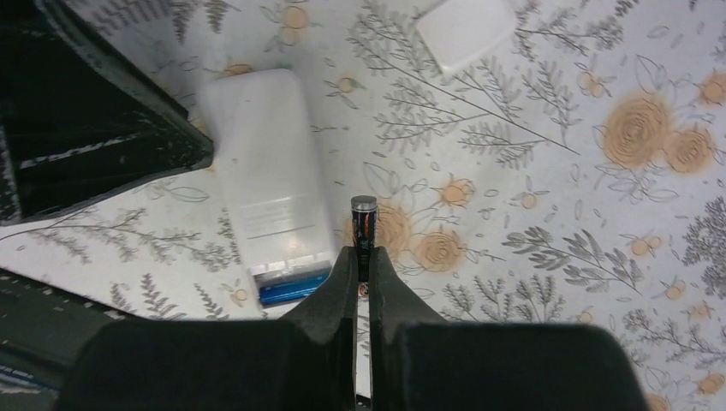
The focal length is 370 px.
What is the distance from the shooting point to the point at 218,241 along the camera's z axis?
21.9 centimetres

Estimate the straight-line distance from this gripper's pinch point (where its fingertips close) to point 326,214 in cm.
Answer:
6.0

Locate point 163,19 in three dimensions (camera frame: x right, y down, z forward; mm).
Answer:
(-104, -98, 188)

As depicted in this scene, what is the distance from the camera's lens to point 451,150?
0.219 meters

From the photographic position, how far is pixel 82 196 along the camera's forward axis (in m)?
0.138

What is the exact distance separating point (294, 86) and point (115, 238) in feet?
0.447

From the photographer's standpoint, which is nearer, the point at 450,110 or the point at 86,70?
the point at 86,70

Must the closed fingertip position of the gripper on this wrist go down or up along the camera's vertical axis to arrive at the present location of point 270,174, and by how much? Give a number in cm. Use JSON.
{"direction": "up", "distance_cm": 3.7}

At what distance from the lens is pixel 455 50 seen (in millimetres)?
199

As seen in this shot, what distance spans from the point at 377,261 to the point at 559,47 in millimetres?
176

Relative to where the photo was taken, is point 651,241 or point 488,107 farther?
point 651,241

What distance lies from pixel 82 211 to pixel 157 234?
1.62 inches

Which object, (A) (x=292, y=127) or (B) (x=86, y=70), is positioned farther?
(A) (x=292, y=127)

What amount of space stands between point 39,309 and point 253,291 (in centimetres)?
12.7

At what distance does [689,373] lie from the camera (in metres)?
0.278

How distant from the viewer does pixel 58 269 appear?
213 mm

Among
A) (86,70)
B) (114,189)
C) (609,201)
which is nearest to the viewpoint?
(86,70)

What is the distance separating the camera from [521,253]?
0.786 feet

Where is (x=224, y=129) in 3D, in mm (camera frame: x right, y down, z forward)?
(-72, -40, 186)

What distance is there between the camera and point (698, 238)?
25.0 cm

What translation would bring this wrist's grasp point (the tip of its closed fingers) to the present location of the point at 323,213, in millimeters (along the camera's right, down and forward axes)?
(-23, -16, 53)

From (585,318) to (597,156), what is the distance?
4.47 inches

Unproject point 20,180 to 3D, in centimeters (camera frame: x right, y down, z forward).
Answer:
(-11.2, -1.0, 11.9)

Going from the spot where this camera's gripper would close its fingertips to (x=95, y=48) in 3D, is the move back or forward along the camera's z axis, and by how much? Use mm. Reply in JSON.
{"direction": "back", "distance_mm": 33}

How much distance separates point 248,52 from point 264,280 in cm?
12.5

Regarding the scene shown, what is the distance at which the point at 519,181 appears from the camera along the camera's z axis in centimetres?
22.8

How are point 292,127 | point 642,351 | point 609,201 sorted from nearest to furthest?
1. point 292,127
2. point 609,201
3. point 642,351
